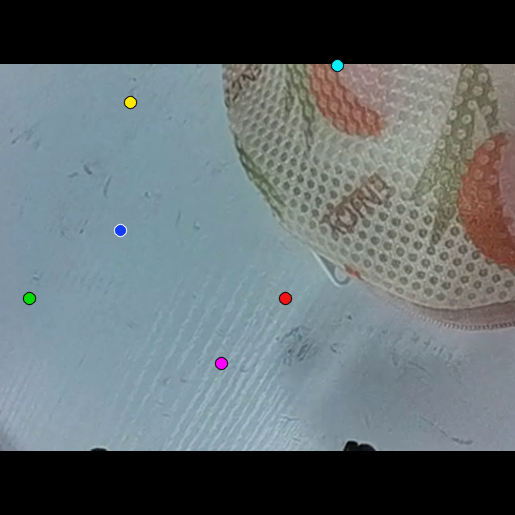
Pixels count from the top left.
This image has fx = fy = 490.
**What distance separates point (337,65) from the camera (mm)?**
About 113 millimetres.

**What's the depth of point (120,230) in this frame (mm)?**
About 198 millimetres.

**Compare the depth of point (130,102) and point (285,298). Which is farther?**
Point (130,102).

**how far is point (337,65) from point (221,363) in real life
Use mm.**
About 108 millimetres.

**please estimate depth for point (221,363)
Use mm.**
About 173 millimetres.

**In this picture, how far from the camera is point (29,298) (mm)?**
About 216 millimetres.

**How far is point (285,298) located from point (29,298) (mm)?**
About 128 millimetres.

